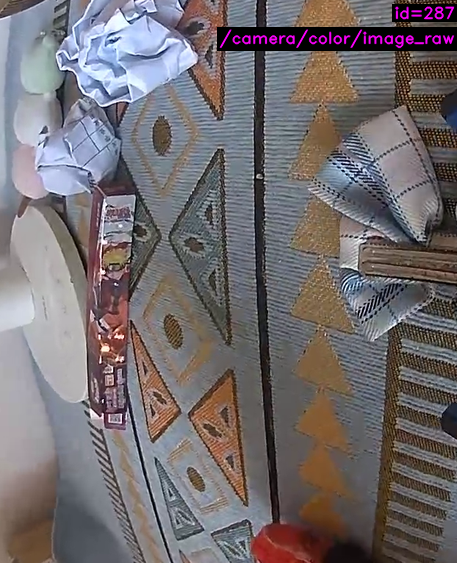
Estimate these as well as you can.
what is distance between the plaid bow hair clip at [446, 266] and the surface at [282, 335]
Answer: 0.082 m.
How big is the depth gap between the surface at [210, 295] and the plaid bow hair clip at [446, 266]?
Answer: 0.096 m.
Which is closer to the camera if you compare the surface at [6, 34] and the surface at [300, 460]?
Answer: The surface at [300, 460].
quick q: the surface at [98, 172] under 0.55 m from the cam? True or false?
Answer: True.
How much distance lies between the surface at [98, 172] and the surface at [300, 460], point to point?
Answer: 0.175 m.
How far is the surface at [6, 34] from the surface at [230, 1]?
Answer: 0.308 m.
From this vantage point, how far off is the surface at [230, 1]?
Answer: 0.165 m.
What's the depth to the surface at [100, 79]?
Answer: 0.170 m.
